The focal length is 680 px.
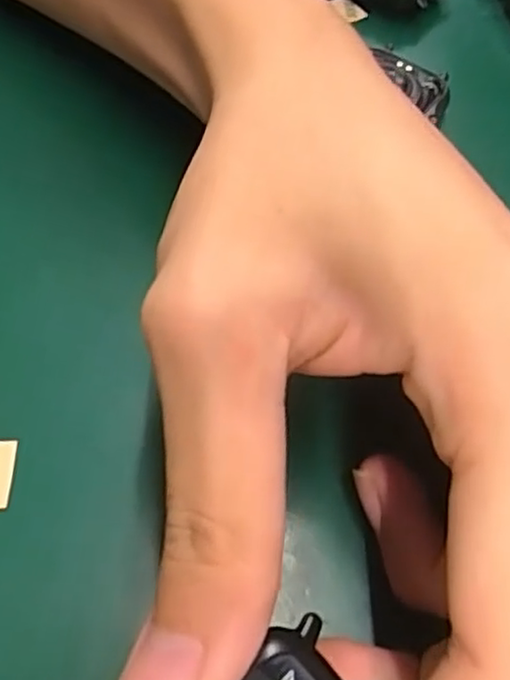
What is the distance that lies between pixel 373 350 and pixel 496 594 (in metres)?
0.041

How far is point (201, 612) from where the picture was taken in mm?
107

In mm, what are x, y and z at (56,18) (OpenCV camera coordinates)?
(-64, -104, 217)

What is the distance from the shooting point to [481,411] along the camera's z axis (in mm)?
98

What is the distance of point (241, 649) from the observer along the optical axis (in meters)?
0.105

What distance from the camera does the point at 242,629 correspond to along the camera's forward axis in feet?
0.346

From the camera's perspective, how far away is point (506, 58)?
25.5 cm

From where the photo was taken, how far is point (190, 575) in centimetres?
10.9

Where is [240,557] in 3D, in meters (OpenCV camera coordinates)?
(-0.002, 0.033, 0.108)

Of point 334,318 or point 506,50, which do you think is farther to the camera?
point 506,50

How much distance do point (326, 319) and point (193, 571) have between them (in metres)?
0.046

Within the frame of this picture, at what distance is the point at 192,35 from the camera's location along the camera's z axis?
0.505 ft

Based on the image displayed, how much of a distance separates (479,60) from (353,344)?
7.76 inches

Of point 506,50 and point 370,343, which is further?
point 506,50

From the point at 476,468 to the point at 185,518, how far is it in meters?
0.046

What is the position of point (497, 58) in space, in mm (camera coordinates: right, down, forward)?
(96, -111, 258)

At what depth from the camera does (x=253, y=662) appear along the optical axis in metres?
0.108

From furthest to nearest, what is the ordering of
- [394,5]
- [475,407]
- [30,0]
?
1. [394,5]
2. [30,0]
3. [475,407]

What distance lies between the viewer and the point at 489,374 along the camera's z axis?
0.098 meters

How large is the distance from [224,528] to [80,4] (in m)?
0.159

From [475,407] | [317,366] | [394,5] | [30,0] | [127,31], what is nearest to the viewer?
[475,407]

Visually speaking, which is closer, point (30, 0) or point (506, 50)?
point (30, 0)

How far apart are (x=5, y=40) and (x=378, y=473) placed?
0.633ft
